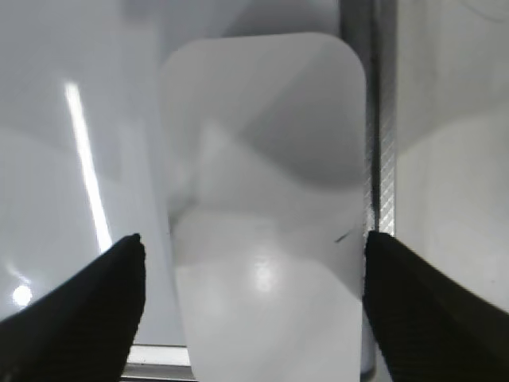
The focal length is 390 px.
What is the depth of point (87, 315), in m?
0.081
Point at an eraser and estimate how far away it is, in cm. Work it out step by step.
Pixel: (262, 199)
Endpoints: (169, 207), (363, 207)
Apparent size = 363 − 169 = 194 px
True size ≈ 5.9 cm
Depth = focal length × true size / apparent size = 390 × 5.9 / 194 = 11.9 cm
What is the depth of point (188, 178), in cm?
11.8
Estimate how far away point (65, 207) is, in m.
0.169
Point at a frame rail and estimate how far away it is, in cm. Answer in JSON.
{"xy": [378, 118], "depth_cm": 14.1}
